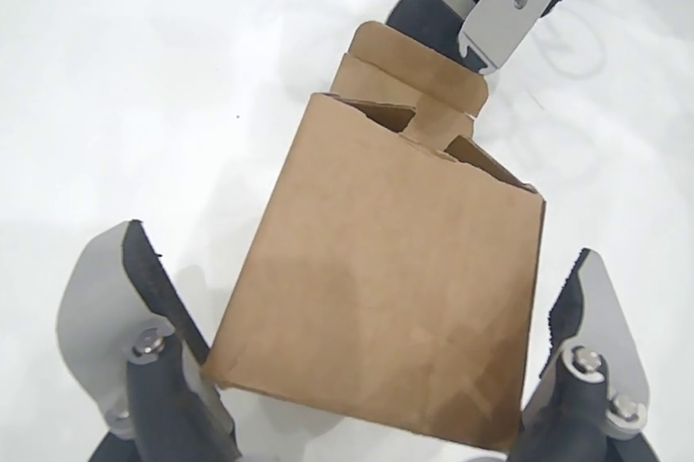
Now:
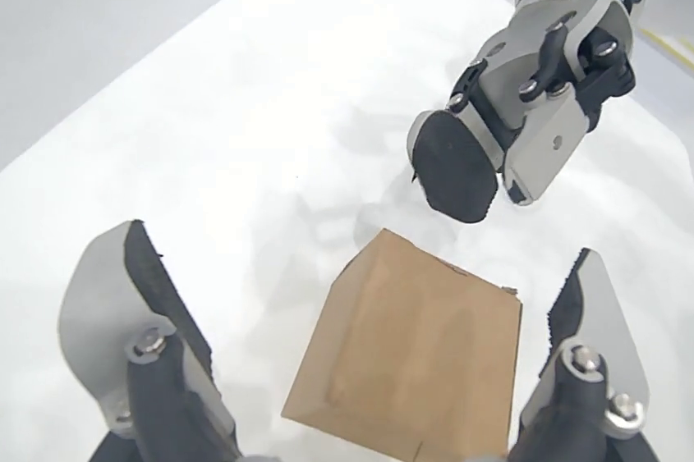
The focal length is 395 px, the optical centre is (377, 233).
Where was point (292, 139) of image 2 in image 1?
[225, 56]
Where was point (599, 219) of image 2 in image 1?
[664, 115]
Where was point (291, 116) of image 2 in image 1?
[221, 23]
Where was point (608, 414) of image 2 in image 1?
on the gripper
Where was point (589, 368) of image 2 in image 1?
on the gripper
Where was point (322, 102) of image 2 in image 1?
out of view
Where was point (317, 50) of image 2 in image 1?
out of view
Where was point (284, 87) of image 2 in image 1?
out of view
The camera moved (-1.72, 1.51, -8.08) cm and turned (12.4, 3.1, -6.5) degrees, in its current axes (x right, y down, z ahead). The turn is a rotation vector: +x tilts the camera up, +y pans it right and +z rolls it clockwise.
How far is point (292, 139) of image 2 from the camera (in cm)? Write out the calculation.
Match in image 1: (225, 56)
Lens distortion: small
With the camera's turn undone = (225, 56) rotated by (-12.4, -3.1, 6.5) degrees = (228, 132)
Disparity in x = 228 - 292 = -64 px
Pixels from centre = 228 - 377 = -149 px
Depth = (focal length × move right - pixels from centre × move ahead) / disparity = (395 × (-1.72) - (-149) × (-8.08)) / (-64) = (-679.4 - 1203.92) / (-64) = -1883.32 / (-64) = 29.4 cm
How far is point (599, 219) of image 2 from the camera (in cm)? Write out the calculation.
Match in image 1: (664, 115)
Lens distortion: too large to triangulate
Depth by eye ≈ 40.3 cm
